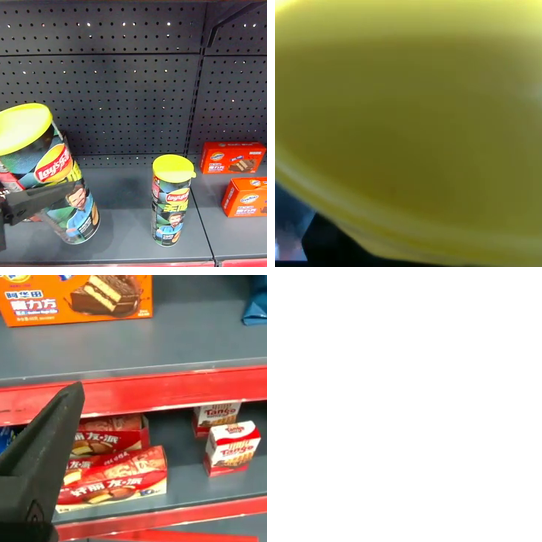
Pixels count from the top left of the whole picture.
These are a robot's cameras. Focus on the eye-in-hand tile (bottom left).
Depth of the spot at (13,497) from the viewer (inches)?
2.9 inches
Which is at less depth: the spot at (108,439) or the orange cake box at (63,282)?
the orange cake box at (63,282)
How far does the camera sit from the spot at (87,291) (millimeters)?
311 millimeters
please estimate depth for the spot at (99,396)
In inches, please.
11.5 inches
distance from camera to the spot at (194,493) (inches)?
22.7 inches
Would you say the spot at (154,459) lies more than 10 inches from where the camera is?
yes
